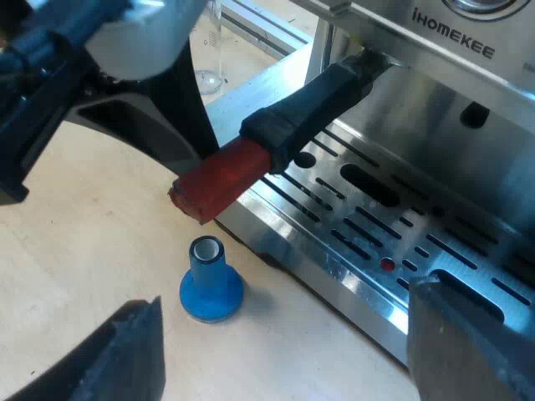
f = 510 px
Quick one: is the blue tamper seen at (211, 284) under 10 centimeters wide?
Yes
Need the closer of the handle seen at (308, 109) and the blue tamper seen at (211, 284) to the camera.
handle
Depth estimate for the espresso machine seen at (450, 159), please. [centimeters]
39.9
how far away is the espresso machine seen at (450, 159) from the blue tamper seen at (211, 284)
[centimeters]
20.8
